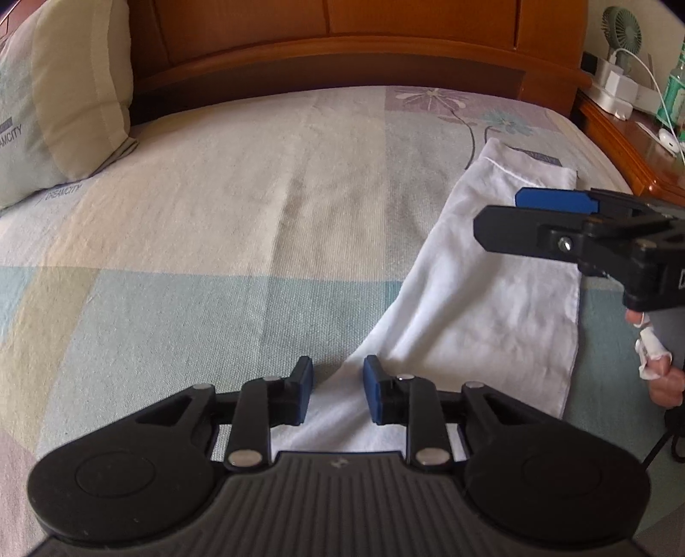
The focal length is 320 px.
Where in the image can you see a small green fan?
(620, 30)

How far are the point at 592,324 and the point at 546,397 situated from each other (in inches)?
2.72

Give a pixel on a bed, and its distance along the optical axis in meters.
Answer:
(213, 223), 0.238 meters

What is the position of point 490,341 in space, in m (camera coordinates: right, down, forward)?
(0.085, 0.029, 0.163)

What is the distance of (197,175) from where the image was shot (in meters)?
0.282

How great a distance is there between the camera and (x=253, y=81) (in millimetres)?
382

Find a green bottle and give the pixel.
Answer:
[674, 94]

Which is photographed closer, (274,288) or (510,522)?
(510,522)

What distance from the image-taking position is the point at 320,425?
0.489 ft

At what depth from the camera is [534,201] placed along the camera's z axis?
18.2 centimetres

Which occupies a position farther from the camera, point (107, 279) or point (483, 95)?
point (483, 95)

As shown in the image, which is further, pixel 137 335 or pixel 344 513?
pixel 137 335

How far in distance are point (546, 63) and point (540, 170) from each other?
24.8 centimetres

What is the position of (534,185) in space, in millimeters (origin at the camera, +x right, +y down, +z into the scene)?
(163, -86, 220)

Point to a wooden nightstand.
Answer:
[620,128]

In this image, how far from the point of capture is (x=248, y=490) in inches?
1.99

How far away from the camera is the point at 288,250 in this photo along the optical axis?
0.214m

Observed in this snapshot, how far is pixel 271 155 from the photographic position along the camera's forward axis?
11.15 inches

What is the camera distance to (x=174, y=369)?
0.564 feet

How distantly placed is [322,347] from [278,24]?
0.429m

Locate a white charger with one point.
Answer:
[612,86]

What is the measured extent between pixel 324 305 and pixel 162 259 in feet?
0.453
